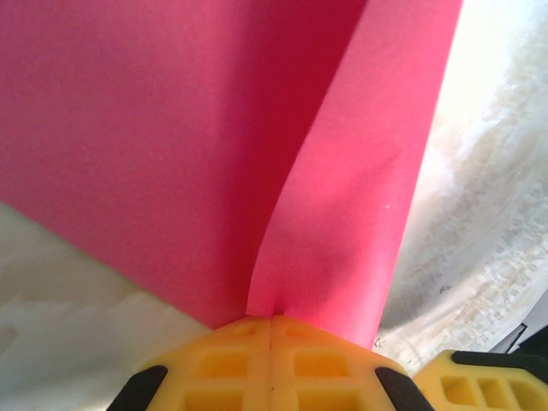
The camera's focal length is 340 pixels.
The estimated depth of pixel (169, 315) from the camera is 7.5 cm.
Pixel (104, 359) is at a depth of 7.1 cm.
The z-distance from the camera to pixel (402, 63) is 7.5 cm.
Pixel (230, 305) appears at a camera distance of 8.4 cm.
